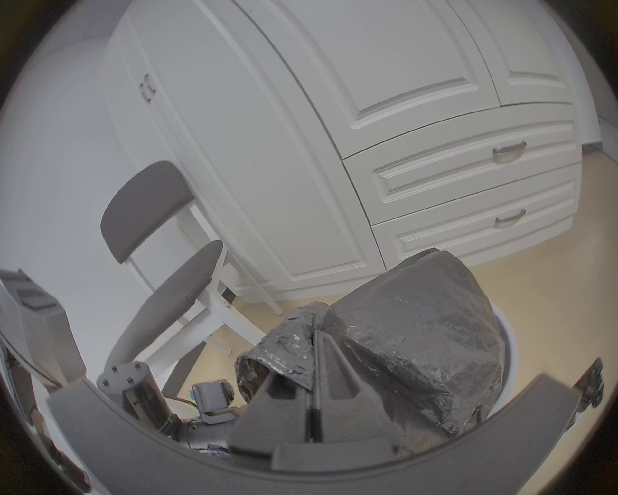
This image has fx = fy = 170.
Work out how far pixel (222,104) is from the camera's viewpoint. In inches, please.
about 12.1in
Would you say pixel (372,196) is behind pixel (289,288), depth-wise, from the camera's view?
no
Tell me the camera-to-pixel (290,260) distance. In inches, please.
about 23.1in
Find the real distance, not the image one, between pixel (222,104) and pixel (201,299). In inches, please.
about 17.8in
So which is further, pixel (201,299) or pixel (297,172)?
pixel (297,172)
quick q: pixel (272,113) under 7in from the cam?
no
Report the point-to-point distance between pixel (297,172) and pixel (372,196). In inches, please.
about 7.5in
